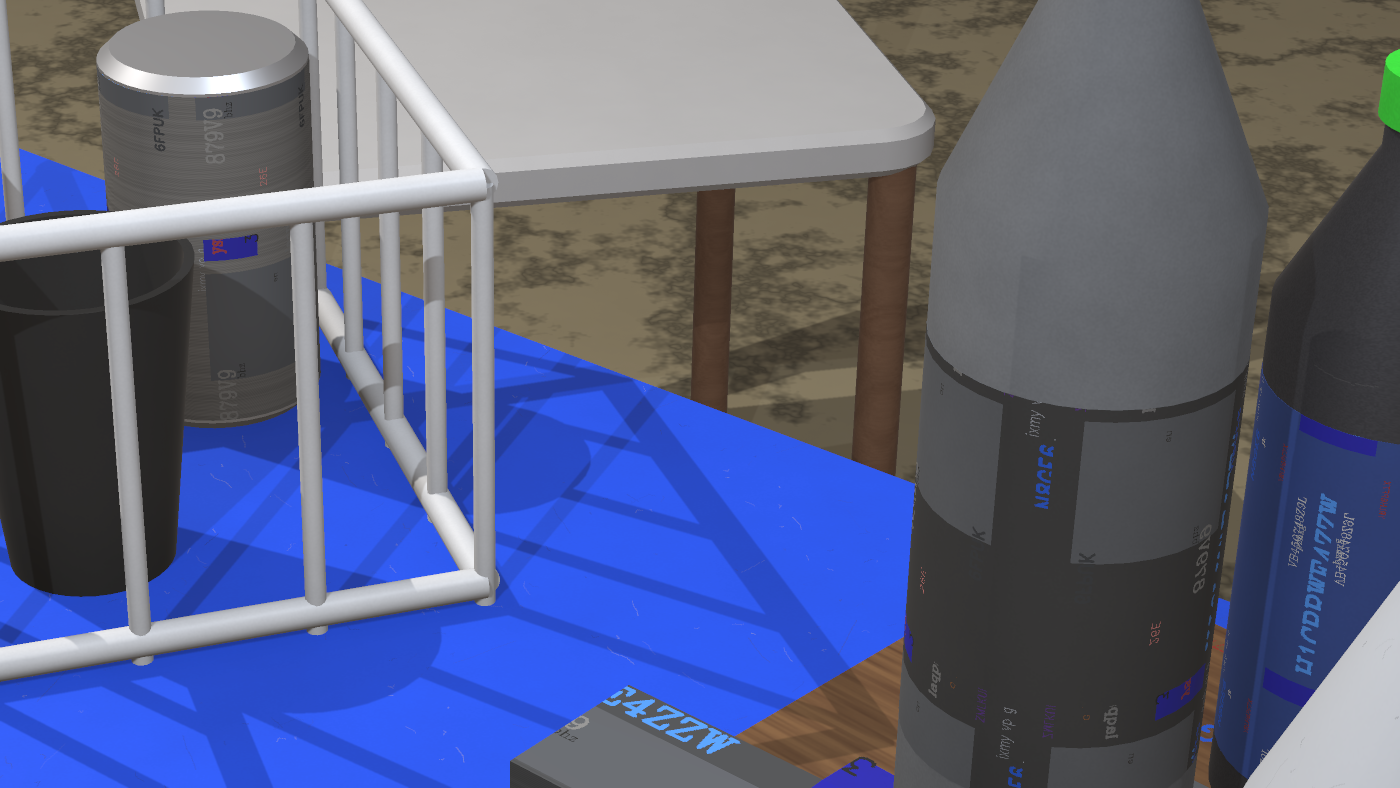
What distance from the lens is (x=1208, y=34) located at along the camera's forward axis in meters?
0.646

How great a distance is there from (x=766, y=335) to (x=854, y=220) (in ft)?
0.836

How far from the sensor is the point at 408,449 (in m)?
0.915

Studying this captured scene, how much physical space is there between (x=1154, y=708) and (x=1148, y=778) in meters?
0.021

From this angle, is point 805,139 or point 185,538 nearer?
point 185,538

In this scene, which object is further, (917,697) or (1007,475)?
(917,697)

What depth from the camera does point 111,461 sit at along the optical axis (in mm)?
830

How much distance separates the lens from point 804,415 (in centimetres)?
234.3

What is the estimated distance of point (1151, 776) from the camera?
708 millimetres

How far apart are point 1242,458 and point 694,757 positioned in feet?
5.366

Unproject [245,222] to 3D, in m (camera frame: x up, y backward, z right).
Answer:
(0.045, -0.770, -0.120)

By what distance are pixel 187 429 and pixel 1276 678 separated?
378mm

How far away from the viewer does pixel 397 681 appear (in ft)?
2.685

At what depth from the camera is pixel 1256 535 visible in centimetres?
73.8

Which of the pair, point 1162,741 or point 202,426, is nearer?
point 1162,741

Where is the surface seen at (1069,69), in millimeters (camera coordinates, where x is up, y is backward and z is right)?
(71, -637, 81)

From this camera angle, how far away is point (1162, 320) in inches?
25.38
